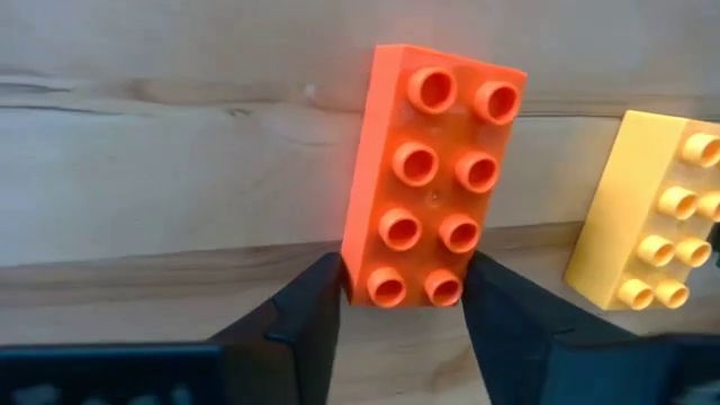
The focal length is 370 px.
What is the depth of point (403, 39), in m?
0.092
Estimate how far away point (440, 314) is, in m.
0.126
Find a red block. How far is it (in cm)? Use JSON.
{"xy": [428, 179], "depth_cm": 8.3}
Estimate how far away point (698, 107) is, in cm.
12.3
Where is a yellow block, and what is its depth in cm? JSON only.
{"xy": [646, 214], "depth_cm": 10.9}
